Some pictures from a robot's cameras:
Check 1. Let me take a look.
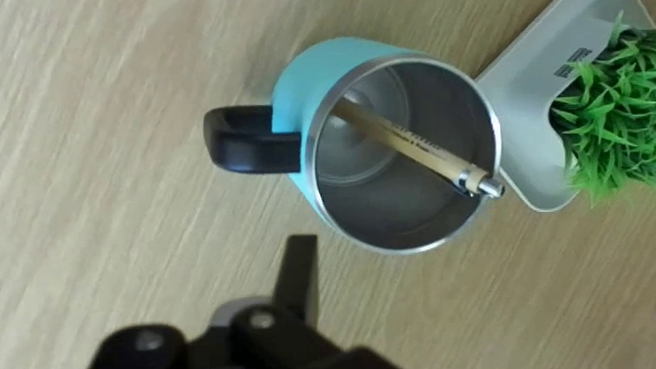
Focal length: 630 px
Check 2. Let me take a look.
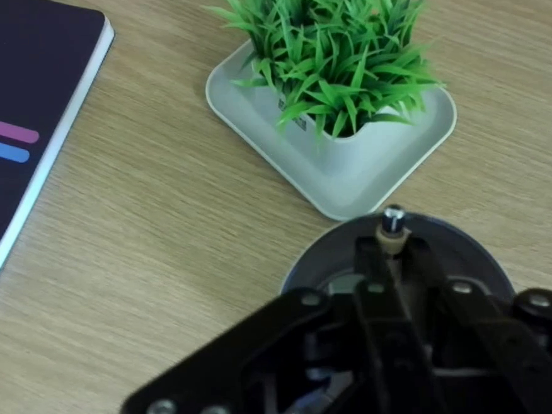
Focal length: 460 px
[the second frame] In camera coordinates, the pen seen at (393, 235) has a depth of six inches.
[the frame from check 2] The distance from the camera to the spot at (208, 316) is ten inches.
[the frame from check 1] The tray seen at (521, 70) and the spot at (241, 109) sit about seven inches from each other.
